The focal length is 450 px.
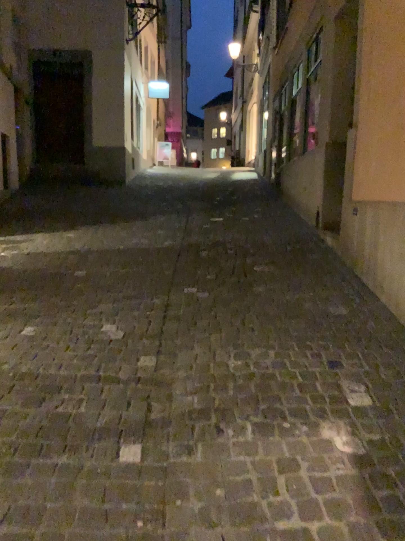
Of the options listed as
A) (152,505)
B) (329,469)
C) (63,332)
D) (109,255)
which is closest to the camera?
(152,505)

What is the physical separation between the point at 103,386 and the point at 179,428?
1.66ft

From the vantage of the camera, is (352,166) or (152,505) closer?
(152,505)

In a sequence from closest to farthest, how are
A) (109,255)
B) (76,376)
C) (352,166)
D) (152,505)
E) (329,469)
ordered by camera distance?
(152,505) < (329,469) < (76,376) < (352,166) < (109,255)

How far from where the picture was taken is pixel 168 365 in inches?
97.0

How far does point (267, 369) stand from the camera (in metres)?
2.39

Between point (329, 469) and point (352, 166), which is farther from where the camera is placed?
point (352, 166)

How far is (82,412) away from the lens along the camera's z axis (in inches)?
80.1

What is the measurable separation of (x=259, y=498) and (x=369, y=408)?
2.47 ft

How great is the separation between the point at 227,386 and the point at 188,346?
50 centimetres

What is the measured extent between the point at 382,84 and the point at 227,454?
2.99 meters

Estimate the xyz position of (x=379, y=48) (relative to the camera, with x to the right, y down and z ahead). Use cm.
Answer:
(135, -163, 342)

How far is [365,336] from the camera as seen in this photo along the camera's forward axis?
108 inches

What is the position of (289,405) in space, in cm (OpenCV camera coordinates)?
(40, 65, 207)

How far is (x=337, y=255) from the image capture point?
4.51 meters

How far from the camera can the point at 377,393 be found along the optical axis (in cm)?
215

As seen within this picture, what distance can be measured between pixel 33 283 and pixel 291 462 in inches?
103

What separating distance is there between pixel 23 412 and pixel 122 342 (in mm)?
799

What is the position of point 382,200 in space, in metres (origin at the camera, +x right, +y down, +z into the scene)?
(1.40, -0.50, 3.51)

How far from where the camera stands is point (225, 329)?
2.89 m

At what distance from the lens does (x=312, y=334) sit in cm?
279

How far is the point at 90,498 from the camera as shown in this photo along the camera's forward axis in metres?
1.57
